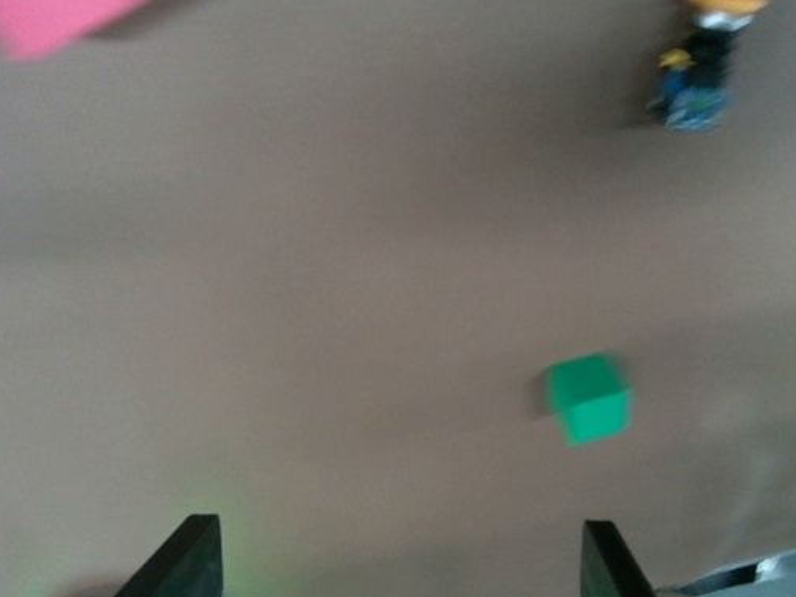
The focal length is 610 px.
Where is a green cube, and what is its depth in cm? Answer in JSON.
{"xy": [588, 390], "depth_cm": 50.5}
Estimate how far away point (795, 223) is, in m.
0.490
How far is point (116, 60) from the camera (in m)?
0.321
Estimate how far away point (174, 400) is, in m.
0.467
